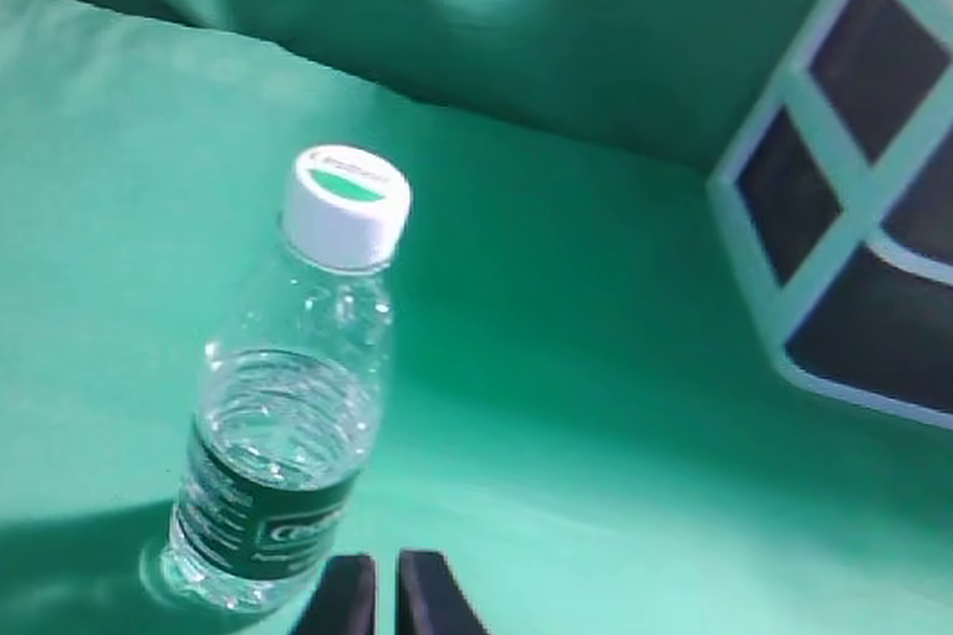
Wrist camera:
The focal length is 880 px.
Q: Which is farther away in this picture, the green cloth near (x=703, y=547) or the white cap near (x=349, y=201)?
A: The green cloth
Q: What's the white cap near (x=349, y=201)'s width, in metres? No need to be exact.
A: 0.03m
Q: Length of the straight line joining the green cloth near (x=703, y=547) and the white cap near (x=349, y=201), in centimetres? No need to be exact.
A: 28cm
